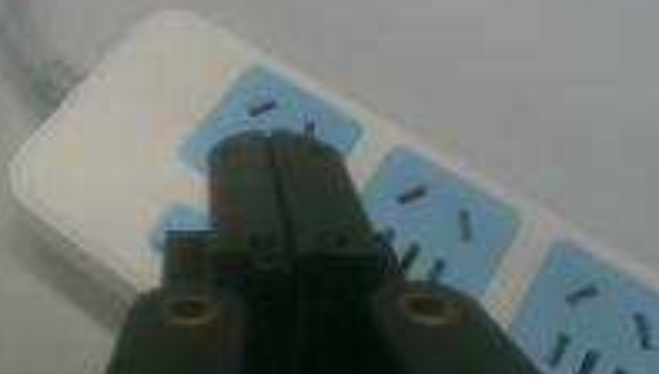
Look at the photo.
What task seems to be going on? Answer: The gripper seems to be reaching toward the power strip, though the exact goal isn't clear.
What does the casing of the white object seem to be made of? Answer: It seems to be made of hard plastic.
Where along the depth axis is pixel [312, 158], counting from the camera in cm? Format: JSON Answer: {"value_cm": 11.3}
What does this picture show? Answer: A dark gripper with its jaws together is in front of a white power strip with blue outlet panels, which rests on a pale grey surface.
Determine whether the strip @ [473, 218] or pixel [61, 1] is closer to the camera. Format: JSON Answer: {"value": "strip @ [473, 218]"}
